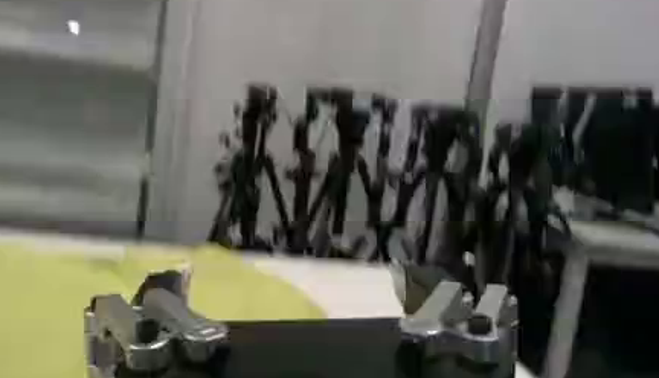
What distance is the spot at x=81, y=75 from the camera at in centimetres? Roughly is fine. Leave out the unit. 136
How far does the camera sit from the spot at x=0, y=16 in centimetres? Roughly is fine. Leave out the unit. 128
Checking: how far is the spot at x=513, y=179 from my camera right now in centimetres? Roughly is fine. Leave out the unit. 149
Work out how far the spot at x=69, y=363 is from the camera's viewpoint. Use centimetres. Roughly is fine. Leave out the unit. 37
